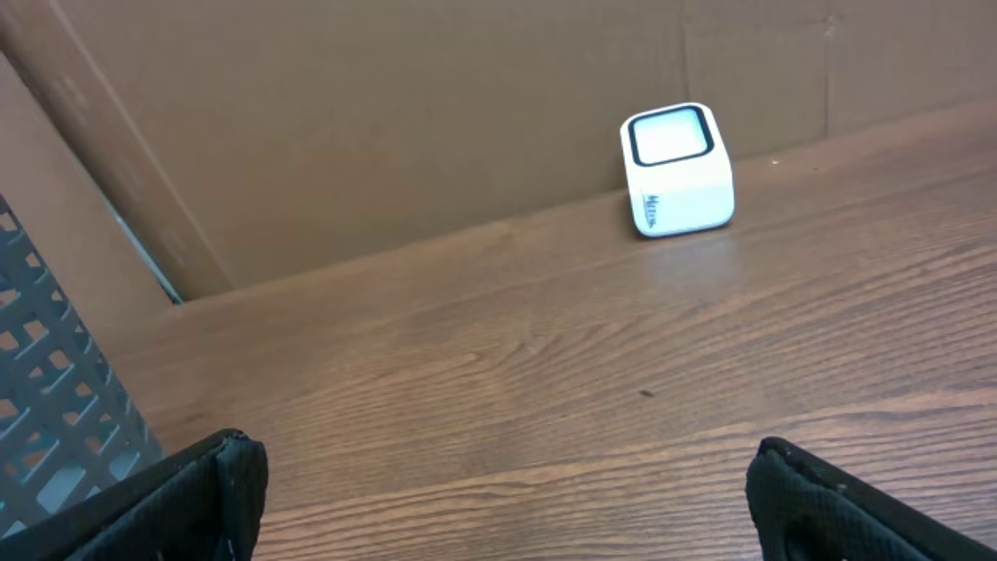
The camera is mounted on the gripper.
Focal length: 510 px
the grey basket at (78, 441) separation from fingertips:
28.1 cm
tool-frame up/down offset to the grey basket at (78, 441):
down: 11.8 cm
